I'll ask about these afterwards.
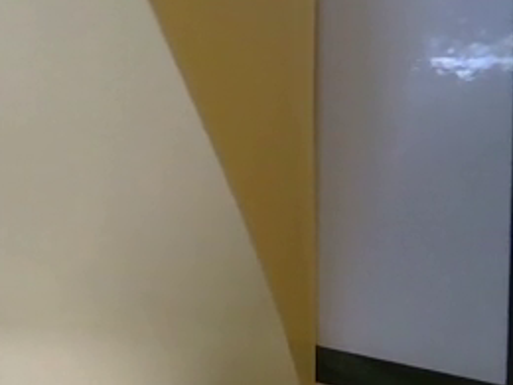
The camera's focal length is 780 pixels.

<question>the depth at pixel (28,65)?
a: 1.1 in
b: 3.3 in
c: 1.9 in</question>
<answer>b</answer>
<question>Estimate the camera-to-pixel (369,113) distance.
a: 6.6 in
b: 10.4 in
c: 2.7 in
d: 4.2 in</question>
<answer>c</answer>
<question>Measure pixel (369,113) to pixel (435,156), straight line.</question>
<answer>0.3 in</answer>
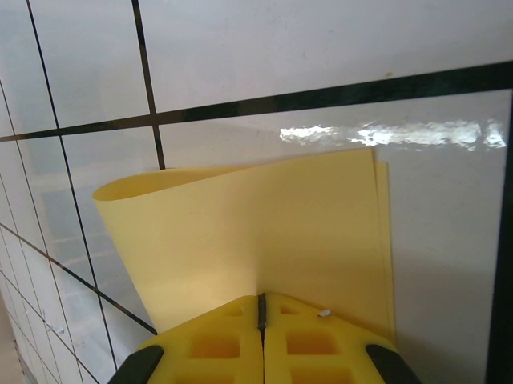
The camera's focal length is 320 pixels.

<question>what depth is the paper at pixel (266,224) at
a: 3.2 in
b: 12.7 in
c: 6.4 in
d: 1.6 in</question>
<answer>a</answer>
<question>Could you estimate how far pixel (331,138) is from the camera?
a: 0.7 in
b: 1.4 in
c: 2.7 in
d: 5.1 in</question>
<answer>c</answer>
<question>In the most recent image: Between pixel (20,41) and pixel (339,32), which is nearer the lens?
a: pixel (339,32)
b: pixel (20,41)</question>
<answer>a</answer>
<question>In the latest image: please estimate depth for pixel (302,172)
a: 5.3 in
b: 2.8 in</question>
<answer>b</answer>
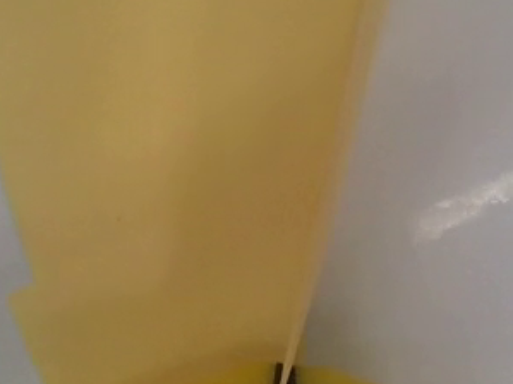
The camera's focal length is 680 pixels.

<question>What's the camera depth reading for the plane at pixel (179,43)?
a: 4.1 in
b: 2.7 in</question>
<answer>a</answer>
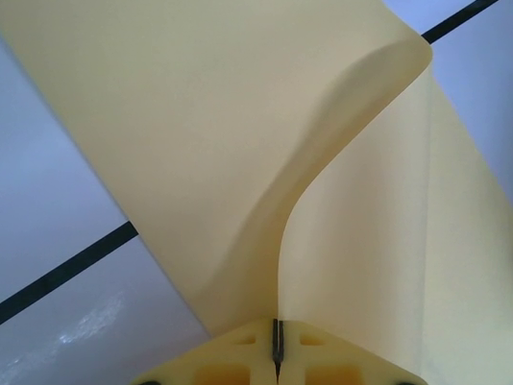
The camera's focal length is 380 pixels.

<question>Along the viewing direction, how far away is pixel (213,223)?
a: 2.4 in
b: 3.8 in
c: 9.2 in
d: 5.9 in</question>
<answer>b</answer>
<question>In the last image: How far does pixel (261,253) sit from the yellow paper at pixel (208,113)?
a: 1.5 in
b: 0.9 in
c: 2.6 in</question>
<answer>a</answer>
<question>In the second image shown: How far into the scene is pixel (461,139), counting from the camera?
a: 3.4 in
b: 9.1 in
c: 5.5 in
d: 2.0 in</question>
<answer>d</answer>
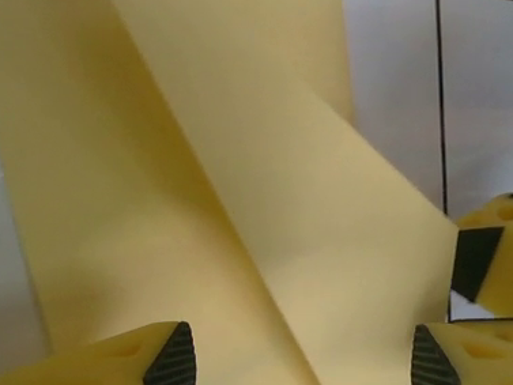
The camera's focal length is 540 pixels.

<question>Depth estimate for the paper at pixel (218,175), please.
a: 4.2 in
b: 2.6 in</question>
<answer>a</answer>
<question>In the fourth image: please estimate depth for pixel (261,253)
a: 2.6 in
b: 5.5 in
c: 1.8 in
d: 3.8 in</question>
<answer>d</answer>
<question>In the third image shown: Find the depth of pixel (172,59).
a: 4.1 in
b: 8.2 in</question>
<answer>a</answer>
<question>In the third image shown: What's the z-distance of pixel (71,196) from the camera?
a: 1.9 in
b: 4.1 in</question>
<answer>b</answer>
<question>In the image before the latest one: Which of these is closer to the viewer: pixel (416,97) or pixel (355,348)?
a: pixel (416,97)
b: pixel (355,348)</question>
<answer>b</answer>
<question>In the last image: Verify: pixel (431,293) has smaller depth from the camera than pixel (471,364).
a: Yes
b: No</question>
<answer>b</answer>
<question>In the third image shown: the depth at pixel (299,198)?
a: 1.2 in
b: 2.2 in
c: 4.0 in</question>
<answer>c</answer>
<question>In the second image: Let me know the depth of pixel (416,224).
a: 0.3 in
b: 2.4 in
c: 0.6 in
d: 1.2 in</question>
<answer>b</answer>
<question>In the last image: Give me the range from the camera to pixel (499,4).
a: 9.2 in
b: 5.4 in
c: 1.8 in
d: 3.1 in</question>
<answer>a</answer>
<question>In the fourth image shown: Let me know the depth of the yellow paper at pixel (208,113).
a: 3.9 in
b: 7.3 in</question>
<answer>a</answer>
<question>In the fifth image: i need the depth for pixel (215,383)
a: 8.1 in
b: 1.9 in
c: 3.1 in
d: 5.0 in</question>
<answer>d</answer>
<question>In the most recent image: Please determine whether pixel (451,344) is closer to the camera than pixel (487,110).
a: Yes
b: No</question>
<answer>a</answer>
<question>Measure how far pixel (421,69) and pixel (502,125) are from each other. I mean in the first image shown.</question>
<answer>0.3 in</answer>
